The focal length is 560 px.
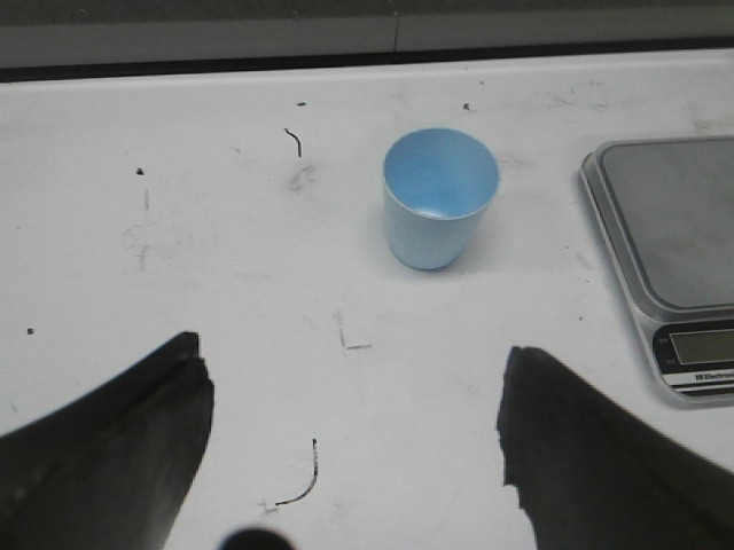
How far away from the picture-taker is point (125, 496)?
8.1cm

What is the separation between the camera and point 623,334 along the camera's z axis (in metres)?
0.39

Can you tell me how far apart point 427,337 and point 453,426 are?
2.41 inches

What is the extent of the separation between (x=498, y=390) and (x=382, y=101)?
10.69 inches

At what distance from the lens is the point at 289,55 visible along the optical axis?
521mm

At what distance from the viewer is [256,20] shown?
47.7 centimetres

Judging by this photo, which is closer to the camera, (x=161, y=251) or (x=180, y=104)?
(x=161, y=251)

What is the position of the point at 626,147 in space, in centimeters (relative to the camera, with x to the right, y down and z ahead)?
(19.7, -7.8, 43.1)

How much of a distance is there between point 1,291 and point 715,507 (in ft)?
1.44

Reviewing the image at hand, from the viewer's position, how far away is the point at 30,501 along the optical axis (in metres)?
0.06

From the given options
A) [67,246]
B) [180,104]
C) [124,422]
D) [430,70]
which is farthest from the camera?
[430,70]

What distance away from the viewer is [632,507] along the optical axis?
0.240 feet

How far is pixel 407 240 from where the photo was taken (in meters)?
0.38

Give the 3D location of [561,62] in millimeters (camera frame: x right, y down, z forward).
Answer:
(184, -178, 538)

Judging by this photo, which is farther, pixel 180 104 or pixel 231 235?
pixel 180 104

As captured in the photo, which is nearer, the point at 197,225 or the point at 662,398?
the point at 662,398

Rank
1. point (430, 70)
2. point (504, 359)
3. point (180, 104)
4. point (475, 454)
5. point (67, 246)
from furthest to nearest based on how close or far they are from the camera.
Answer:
point (430, 70) > point (180, 104) > point (67, 246) > point (504, 359) > point (475, 454)

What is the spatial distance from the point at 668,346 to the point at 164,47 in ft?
1.51

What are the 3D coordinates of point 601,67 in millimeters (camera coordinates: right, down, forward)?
(221, -173, 537)

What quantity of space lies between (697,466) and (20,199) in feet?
1.56

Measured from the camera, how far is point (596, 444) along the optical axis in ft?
0.27

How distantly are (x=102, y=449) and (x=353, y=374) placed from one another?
0.30 metres

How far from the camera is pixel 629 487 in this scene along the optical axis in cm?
7.4
